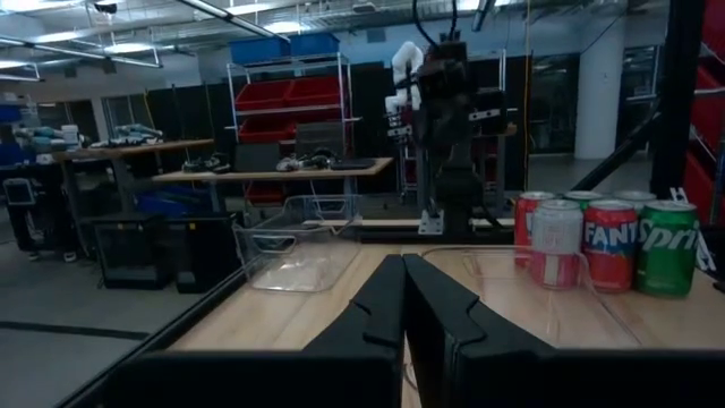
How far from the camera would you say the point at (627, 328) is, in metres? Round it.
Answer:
0.43 m, roughly.
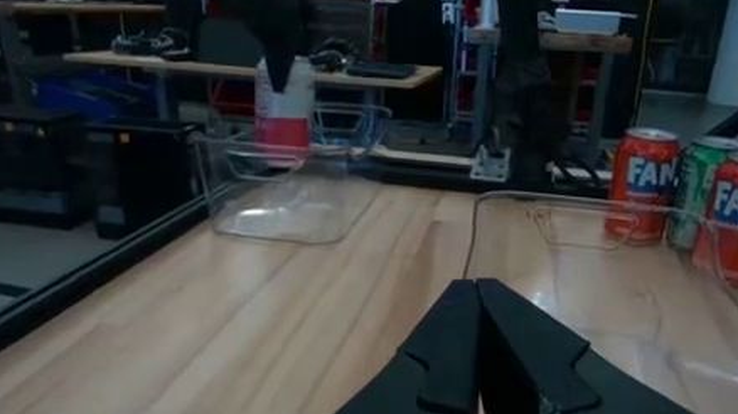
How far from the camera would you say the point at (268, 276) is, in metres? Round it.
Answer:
0.52 m, roughly.
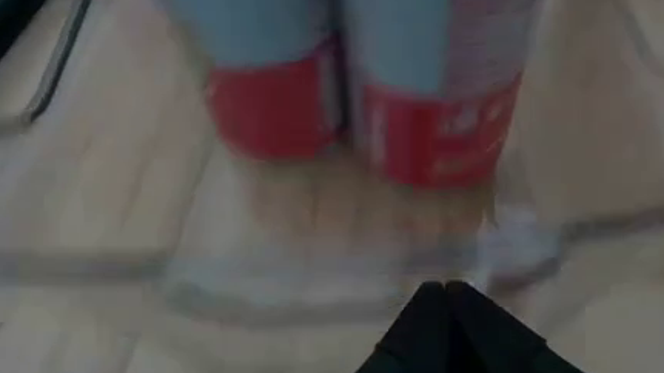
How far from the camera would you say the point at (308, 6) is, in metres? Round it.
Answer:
0.17 m, roughly.
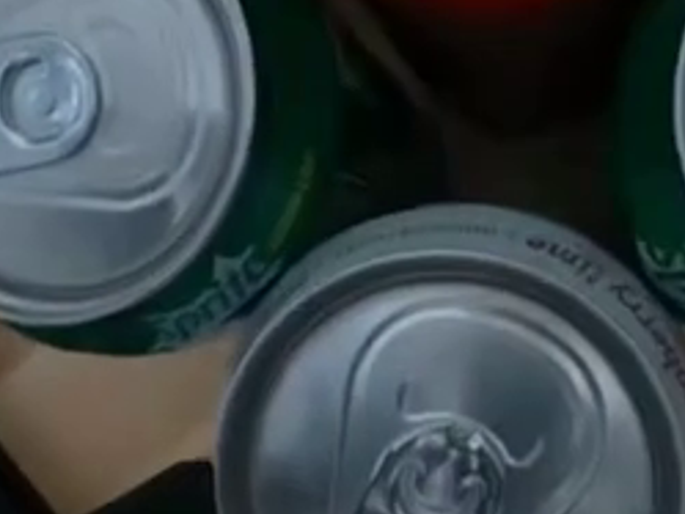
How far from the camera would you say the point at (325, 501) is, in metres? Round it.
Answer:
0.10 m, roughly.
